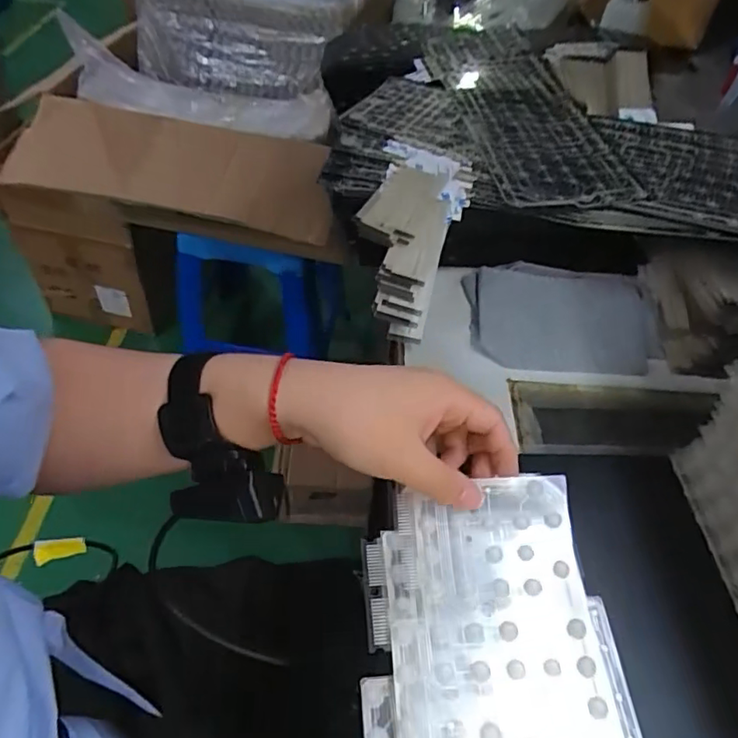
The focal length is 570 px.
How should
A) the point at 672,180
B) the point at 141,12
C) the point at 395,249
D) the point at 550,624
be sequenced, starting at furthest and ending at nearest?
the point at 141,12 > the point at 672,180 > the point at 395,249 > the point at 550,624

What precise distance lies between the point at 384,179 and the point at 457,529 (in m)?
0.290

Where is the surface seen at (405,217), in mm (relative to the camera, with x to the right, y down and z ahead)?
(28, -117, 438)

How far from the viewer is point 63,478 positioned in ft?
1.209

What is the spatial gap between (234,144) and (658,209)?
701 millimetres

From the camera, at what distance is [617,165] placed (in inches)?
19.42

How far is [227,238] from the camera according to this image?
1082 millimetres

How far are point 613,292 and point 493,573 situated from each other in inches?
11.59

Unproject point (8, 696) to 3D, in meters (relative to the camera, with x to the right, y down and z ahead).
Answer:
(-0.152, 0.138, 0.239)

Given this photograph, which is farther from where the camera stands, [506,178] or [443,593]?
[506,178]

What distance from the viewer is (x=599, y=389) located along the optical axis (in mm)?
449

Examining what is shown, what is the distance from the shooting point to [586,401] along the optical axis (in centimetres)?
44.0

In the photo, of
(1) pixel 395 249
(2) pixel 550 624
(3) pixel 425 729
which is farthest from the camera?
(1) pixel 395 249

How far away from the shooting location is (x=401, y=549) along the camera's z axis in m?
0.340

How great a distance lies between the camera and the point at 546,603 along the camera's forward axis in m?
0.319

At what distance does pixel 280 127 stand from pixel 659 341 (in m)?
0.720

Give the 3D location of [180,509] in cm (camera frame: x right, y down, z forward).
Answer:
(-12.3, 9.2, 37.0)

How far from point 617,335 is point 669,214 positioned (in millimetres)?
101

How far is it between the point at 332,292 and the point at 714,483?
2.881ft

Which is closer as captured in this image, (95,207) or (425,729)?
(425,729)

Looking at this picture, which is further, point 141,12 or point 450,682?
point 141,12

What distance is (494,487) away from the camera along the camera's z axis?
0.351 metres

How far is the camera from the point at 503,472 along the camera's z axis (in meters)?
0.356
